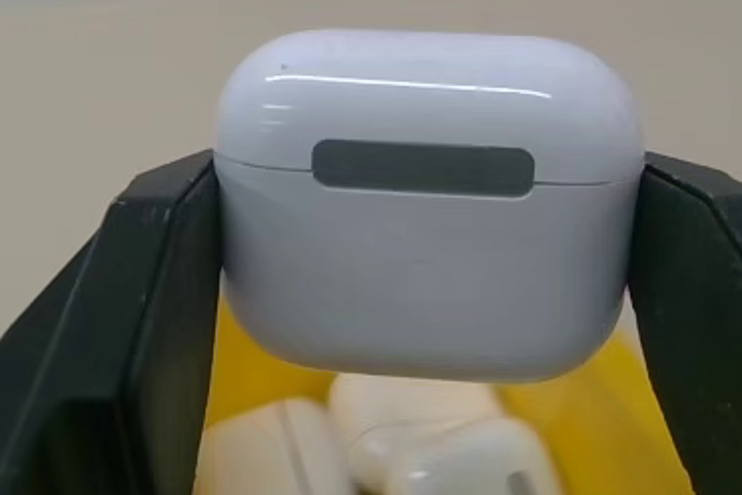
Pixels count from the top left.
Query: What's the white case at (431, 190)'s width?
A. 5 centimeters
B. 1 centimeter
C. 3 centimeters
Result: A. 5 centimeters
